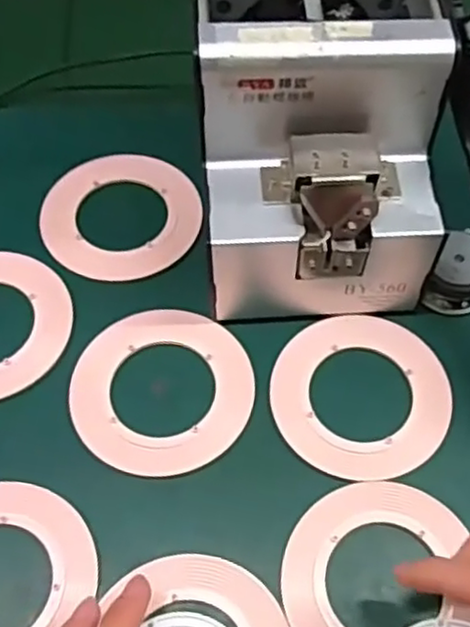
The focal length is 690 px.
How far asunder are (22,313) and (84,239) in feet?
0.21

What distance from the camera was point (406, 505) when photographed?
0.35 metres

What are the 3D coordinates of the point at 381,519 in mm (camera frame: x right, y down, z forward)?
(77, 108, 350)

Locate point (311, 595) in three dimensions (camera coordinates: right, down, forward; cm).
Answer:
(3.8, 14.1, 33.3)

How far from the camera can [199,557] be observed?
344mm

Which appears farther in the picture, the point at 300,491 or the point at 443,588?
the point at 300,491

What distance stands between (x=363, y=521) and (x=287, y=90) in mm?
221

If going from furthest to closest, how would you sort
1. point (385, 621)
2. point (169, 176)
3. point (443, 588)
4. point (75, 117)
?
point (75, 117) → point (169, 176) → point (385, 621) → point (443, 588)

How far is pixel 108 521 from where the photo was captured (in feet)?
1.17

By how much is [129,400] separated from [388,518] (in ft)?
0.52

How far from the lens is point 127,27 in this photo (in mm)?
588

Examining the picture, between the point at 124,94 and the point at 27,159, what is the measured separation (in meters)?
0.09

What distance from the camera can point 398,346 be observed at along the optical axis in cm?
40.2

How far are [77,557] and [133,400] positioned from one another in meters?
0.09

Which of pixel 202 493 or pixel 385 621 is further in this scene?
pixel 202 493

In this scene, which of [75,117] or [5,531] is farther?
[75,117]

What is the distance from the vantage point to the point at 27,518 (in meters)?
0.36

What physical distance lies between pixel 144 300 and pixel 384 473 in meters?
0.18

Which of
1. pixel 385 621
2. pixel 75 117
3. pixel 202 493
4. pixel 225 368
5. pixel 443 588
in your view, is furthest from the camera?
pixel 75 117

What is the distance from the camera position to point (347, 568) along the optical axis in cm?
33.9

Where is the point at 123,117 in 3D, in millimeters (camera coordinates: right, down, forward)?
(-84, -148, 539)

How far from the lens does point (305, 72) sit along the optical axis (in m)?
0.33

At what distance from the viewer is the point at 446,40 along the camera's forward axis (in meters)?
0.33
